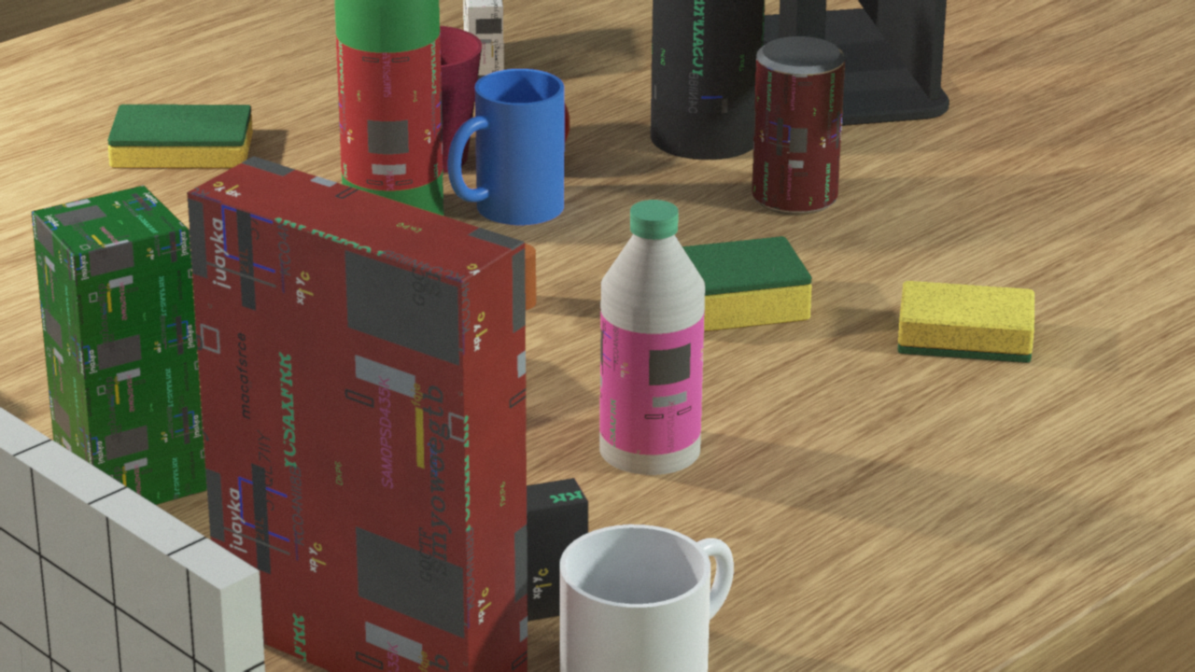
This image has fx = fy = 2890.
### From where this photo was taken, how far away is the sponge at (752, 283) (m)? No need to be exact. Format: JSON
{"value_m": 2.0}

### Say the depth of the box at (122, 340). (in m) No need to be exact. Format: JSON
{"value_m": 1.8}

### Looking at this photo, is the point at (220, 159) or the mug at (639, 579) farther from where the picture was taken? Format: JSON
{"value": "point at (220, 159)"}

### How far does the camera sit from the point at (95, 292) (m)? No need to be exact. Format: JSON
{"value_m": 1.7}

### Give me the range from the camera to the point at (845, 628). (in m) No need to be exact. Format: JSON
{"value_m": 1.7}

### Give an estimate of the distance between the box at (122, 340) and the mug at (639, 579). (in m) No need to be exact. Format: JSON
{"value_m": 0.4}

